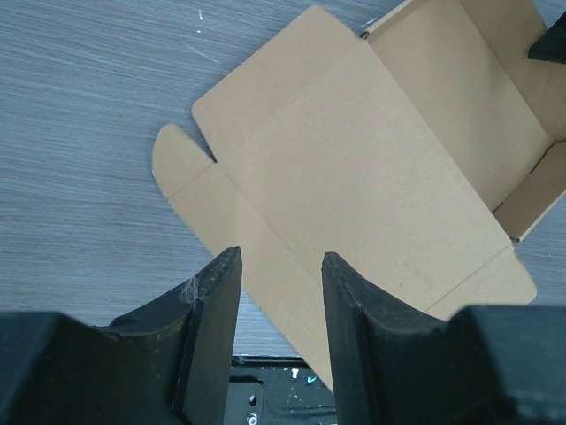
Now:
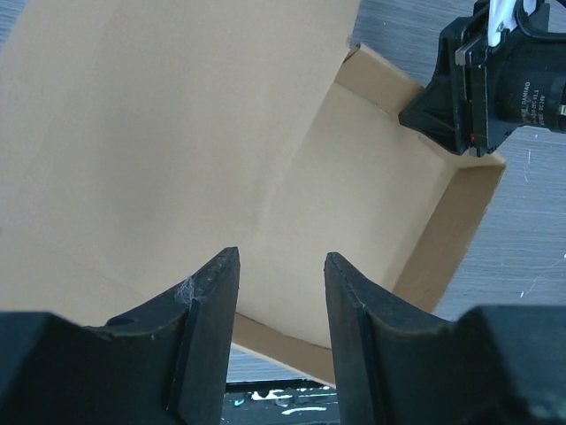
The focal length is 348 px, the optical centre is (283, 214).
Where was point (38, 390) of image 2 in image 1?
on the gripper
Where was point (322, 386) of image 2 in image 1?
hidden
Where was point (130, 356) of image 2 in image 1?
on the gripper
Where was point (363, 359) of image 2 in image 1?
on the gripper
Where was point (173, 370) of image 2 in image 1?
on the gripper
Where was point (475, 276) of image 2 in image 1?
[526, 264]
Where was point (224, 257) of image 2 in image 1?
on the gripper
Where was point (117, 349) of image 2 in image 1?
on the gripper
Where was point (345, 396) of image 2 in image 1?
on the gripper
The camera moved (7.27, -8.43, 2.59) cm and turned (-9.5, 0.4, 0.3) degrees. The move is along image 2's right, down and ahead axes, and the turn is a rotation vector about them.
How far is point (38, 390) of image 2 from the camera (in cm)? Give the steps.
Same point in image 1: it moves with the camera, so can't triangulate
Depth ≈ 3.5 cm
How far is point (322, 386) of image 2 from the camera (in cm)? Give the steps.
Same point in image 1: hidden, so can't triangulate
Depth ≈ 37.4 cm
